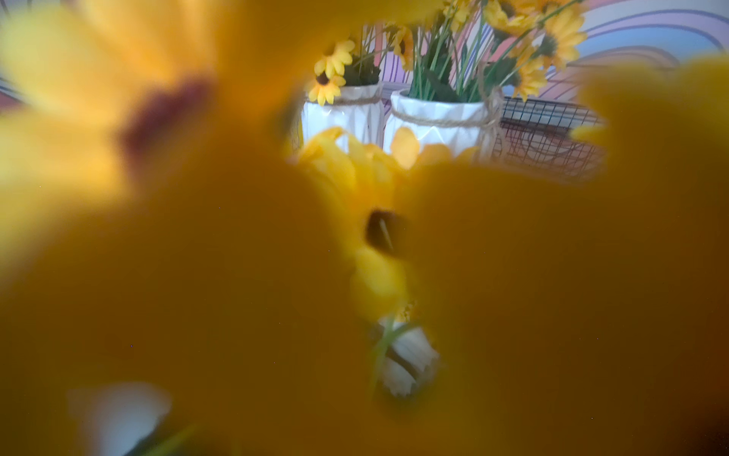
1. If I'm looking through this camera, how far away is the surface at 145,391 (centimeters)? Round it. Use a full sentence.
From where the picture was taken, the surface at 145,391 is about 5 cm away.
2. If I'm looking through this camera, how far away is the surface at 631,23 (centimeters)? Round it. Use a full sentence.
The depth of the surface at 631,23 is 36 cm.
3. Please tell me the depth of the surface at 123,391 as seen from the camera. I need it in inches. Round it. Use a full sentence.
In camera coordinates, the surface at 123,391 has a depth of 2 in.
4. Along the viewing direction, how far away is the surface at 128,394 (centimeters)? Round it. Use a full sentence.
From where the picture was taken, the surface at 128,394 is about 5 cm away.
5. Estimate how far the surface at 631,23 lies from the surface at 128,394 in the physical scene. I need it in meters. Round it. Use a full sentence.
The distance separating the surface at 128,394 and the surface at 631,23 is roughly 0.62 m.
